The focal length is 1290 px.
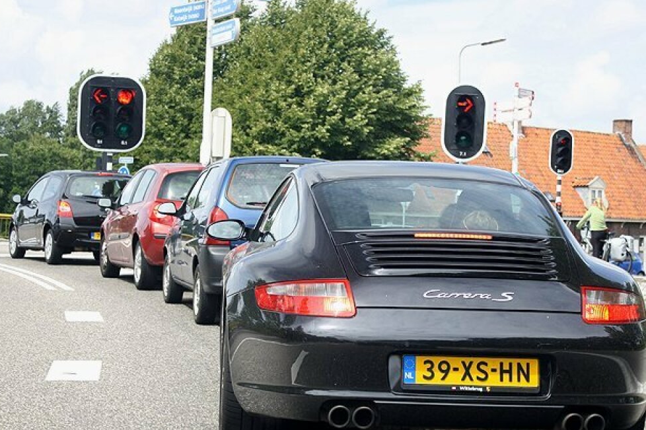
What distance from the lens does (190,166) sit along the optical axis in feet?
52.0

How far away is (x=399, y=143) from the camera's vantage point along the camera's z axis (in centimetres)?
4919

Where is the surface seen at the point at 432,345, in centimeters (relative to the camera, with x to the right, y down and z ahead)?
(43, 52, 511)

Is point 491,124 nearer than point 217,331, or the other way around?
point 217,331

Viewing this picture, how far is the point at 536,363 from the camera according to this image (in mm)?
5188

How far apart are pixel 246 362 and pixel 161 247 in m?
10.0

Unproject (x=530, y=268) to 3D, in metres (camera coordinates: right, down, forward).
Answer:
(0.88, 0.23, 5.47)

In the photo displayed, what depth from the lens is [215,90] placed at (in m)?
59.2

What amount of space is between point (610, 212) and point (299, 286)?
7040 centimetres

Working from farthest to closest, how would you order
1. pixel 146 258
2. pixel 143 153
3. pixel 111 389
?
pixel 143 153 > pixel 146 258 > pixel 111 389

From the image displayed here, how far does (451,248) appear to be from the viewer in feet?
18.1

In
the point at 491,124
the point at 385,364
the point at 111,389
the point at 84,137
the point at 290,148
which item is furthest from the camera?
the point at 491,124

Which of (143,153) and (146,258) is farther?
(143,153)

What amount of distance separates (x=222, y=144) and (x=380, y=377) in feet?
68.4

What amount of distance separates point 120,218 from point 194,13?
1057 centimetres

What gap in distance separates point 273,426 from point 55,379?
2.87m

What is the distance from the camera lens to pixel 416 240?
18.2ft

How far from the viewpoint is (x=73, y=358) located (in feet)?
30.4

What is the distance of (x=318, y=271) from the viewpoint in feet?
17.8

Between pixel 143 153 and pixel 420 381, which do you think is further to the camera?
pixel 143 153

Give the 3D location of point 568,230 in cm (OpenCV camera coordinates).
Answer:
(114, 7, 600)

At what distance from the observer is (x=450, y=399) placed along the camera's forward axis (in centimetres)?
513

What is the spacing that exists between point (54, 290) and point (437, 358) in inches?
445
